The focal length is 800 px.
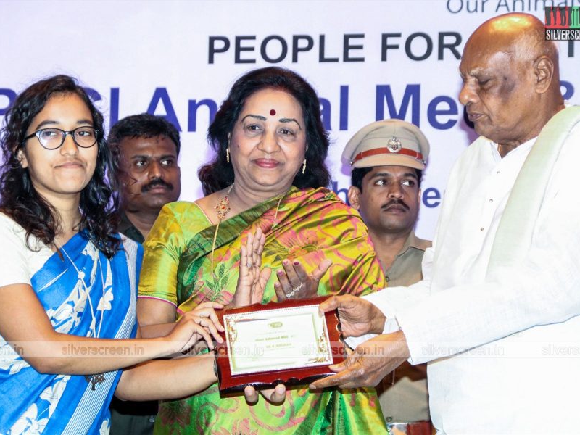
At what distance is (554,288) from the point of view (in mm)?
2419

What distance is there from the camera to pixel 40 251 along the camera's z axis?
2.81 meters

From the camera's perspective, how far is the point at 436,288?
2.97 metres

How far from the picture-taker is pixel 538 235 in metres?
2.52

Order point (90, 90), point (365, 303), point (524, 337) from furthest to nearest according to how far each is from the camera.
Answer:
point (90, 90), point (365, 303), point (524, 337)

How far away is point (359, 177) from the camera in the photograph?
4.80 metres

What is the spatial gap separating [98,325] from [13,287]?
373 millimetres

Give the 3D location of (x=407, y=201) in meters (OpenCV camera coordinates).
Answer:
(0.68, -0.09, 4.63)

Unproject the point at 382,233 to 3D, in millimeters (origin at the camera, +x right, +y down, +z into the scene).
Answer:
(538, 95, 4677)

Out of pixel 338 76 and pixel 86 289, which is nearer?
pixel 86 289

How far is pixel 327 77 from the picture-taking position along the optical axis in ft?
16.3

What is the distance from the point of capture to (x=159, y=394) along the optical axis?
308cm

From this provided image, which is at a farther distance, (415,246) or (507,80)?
(415,246)

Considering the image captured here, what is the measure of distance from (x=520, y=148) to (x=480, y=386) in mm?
866

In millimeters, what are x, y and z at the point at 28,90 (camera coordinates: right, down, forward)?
(-972, -471, 2988)

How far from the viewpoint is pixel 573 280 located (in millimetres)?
2416

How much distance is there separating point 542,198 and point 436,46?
2.49 m

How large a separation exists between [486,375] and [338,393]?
0.72m

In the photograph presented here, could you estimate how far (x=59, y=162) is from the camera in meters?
2.91

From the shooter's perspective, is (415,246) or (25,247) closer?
(25,247)

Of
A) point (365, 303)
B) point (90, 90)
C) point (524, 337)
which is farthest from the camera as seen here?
point (90, 90)

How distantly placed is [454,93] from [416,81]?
0.24 metres

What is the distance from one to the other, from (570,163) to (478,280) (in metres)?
0.49
